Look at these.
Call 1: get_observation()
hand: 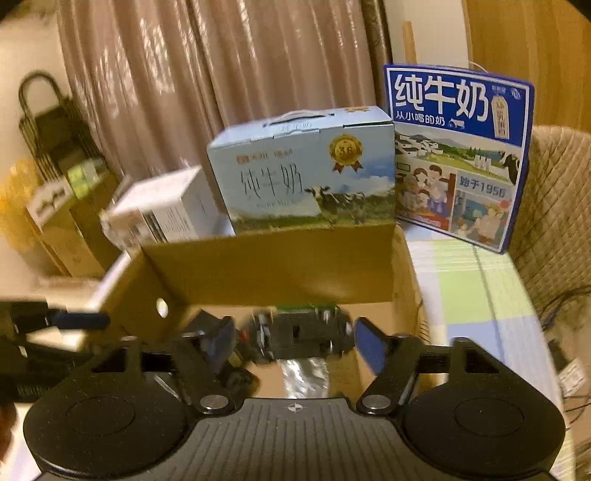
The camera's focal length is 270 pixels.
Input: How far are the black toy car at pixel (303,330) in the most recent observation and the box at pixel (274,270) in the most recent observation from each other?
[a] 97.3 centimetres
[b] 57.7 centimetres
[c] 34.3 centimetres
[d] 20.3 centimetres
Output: d
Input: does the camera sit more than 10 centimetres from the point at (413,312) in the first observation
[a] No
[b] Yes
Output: b
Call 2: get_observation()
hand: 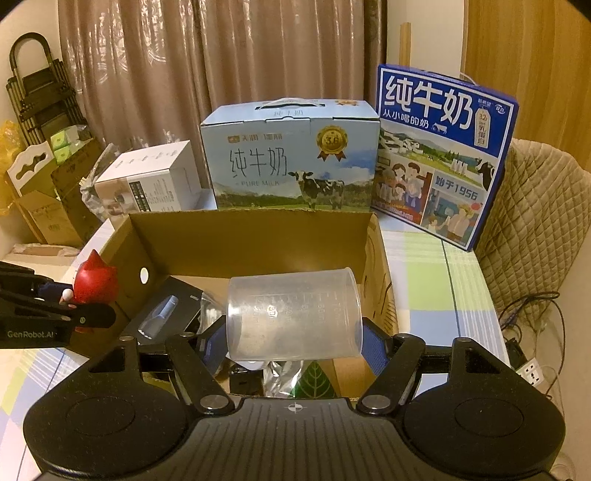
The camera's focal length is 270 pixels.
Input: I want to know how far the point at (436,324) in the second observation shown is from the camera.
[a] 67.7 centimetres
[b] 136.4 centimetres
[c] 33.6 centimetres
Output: c
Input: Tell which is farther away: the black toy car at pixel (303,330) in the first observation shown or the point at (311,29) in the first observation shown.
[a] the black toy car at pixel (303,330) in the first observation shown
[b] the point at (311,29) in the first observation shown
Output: b
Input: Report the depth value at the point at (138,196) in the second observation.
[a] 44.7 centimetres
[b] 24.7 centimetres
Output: a
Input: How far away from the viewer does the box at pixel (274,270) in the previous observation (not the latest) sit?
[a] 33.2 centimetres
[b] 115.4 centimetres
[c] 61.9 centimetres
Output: a
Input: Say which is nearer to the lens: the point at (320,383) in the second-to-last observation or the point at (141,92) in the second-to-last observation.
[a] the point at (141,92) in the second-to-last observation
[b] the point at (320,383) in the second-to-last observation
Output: b
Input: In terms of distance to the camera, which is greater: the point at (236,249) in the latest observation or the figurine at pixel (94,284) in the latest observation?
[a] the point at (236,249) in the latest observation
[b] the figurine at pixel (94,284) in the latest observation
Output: a
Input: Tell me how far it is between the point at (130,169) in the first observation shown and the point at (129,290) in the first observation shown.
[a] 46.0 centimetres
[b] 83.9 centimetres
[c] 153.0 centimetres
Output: c
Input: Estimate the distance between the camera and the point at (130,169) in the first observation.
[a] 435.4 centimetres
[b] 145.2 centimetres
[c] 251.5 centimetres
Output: b
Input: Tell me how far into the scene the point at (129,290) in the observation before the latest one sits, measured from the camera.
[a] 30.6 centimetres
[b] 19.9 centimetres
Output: a
